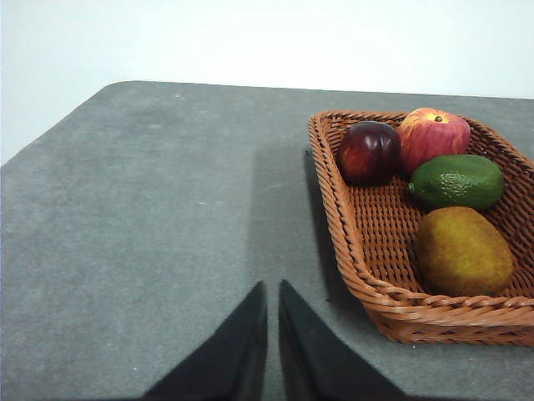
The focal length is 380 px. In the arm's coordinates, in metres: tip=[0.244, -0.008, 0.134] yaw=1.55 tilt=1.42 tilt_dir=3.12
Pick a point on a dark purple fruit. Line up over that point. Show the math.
Dark purple fruit: pixel (368, 152)
Going straight down, the gripper lands: below the picture
Gap right in the picture ≈ 0.091 m
Gap up in the picture ≈ 0.247 m
Picture right, in the arm's axes = (cos(yaw), sin(yaw)) = (cos(1.55), sin(1.55)) = (0.021, 1.000)
Picture up, in the arm's axes = (-sin(yaw), cos(yaw)) = (-1.000, 0.021)
Move = gap right * picture right + gap up * picture up = 0.091 * (0.021, 1.000) + 0.247 * (-1.000, 0.021) = (-0.245, 0.096) m
New position = tip + move = (0.244, -0.008) + (-0.245, 0.096) = (-0.001, 0.088) m
Distance to move = sqrt((-0.245)^2 + 0.096^2) = 0.263 m
Lined up before the move (within 0.02 m)? 0.263 >= 0.02, so no
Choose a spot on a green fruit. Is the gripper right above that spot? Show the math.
Green fruit: pixel (457, 180)
Going straight down, the gripper lands: below the picture
Gap right in the picture ≈ 0.158 m
Gap up in the picture ≈ 0.200 m
Picture right, in the arm's axes = (cos(yaw), sin(yaw)) = (cos(1.55), sin(1.55)) = (0.021, 1.000)
Picture up, in the arm's axes = (-sin(yaw), cos(yaw)) = (-1.000, 0.021)
Move = gap right * picture right + gap up * picture up = 0.158 * (0.021, 1.000) + 0.200 * (-1.000, 0.021) = (-0.197, 0.162) m
New position = tip + move = (0.244, -0.008) + (-0.197, 0.162) = (0.047, 0.154) m
Distance to move = sqrt((-0.197)^2 + 0.162^2) = 0.255 m
Lined up (within 0.02 m)? 0.255 >= 0.02, so no
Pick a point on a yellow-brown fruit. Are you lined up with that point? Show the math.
Yellow-brown fruit: pixel (463, 251)
Going straight down, the gripper lands: below the picture
Gap right in the picture ≈ 0.127 m
Gap up in the picture ≈ 0.112 m
Picture right, in the arm's axes = (cos(yaw), sin(yaw)) = (cos(1.55), sin(1.55)) = (0.021, 1.000)
Picture up, in the arm's axes = (-sin(yaw), cos(yaw)) = (-1.000, 0.021)
Move = gap right * picture right + gap up * picture up = 0.127 * (0.021, 1.000) + 0.112 * (-1.000, 0.021) = (-0.109, 0.129) m
New position = tip + move = (0.244, -0.008) + (-0.109, 0.129) = (0.135, 0.121) m
Distance to move = sqrt((-0.109)^2 + 0.129^2) = 0.169 m
Lined up (within 0.02 m)? 0.169 >= 0.02, so no
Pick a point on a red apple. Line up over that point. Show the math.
Red apple: pixel (432, 136)
Going straight down, the gripper lands: below the picture
Gap right in the picture ≈ 0.153 m
Gap up in the picture ≈ 0.255 m
Picture right, in the arm's axes = (cos(yaw), sin(yaw)) = (cos(1.55), sin(1.55)) = (0.021, 1.000)
Picture up, in the arm's axes = (-sin(yaw), cos(yaw)) = (-1.000, 0.021)
Move = gap right * picture right + gap up * picture up = 0.153 * (0.021, 1.000) + 0.255 * (-1.000, 0.021) = (-0.252, 0.158) m
New position = tip + move = (0.244, -0.008) + (-0.252, 0.158) = (-0.008, 0.150) m
Distance to move = sqrt((-0.252)^2 + 0.158^2) = 0.297 m
Lined up before the move (within 0.02 m)? 0.297 >= 0.02, so no
